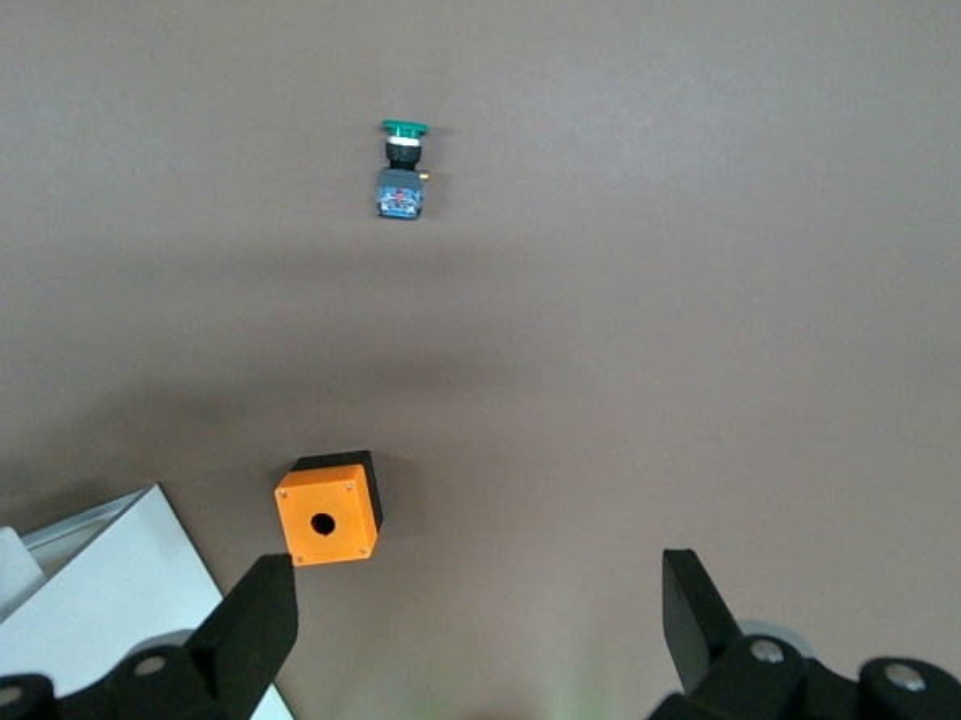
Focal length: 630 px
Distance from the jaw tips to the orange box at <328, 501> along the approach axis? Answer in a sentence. The gripper's remaining advance to be level with the orange box at <328, 501> is 37.1 cm.
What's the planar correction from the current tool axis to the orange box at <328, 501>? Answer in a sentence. The sideways and vertical offset from the gripper's axis to the orange box at <328, 501> is 15.4 cm to the left and 12.9 cm down.
